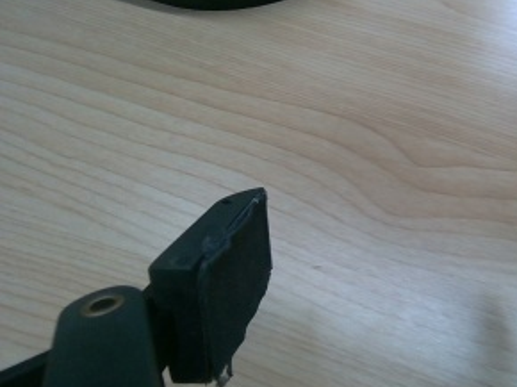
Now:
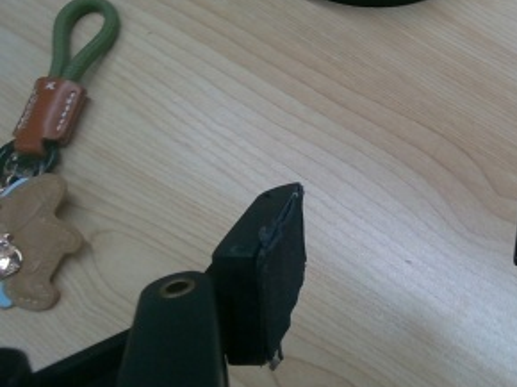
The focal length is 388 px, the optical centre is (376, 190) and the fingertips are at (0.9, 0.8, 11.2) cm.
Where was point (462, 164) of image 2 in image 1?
[369, 142]
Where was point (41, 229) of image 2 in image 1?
out of view
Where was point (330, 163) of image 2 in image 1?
[208, 172]
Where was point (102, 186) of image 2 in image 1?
out of view
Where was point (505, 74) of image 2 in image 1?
[403, 42]
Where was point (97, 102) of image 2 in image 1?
out of view
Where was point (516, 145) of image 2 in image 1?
[428, 109]
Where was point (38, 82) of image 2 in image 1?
out of view
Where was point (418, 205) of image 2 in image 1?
[320, 198]
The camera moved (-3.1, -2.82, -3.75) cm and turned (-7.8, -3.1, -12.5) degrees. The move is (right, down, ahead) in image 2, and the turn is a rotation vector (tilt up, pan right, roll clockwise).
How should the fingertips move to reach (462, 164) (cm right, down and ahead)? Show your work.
Match in image 1: (369, 142)
Lens distortion: small
Without the rotation = (369, 142) rotated by (7.8, 3.1, 12.5) degrees = (407, 89)
Parallax in y = 89 - 164 = -75 px
Pixels from centre = 89 - 190 = -101 px
Depth = (focal length × move down - pixels from centre × move ahead) / parallax = (388 × (-2.82) - (-101) × (-3.75)) / (-75) = (-1094.16 - 378.75) / (-75) = -1472.91 / (-75) = 19.6 cm
Right of the camera = (x - centre x) × depth / focal length = (462 - 376) × 19.6 / 388 = 4.3 cm
Down from the camera = (y - centre y) × depth / focal length = (164 - 190) × 19.6 / 388 = -1.3 cm
Offset = (right, down, depth) - fingertips = (4.3, -1.3, 19.6) - (0.9, 0.8, 11.2) = (3.4, -2.1, 8.4) cm
Would the fingertips close on that exact spot? no
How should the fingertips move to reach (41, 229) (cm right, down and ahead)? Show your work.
Match in image 1: out of view, so can't triangulate
Depth by eye ≈ 16.4 cm
Right of the camera = (x - centre x) × depth / focal length = (41 - 376) × 16.4 / 388 = -14.2 cm
Down from the camera = (y - centre y) × depth / focal length = (229 - 190) × 16.4 / 388 = 1.6 cm
Offset = (right, down, depth) - fingertips = (-14.2, 1.6, 16.4) - (0.9, 0.8, 11.2) = (-15.1, 0.8, 5.2) cm
Would the fingertips close on that exact spot? no
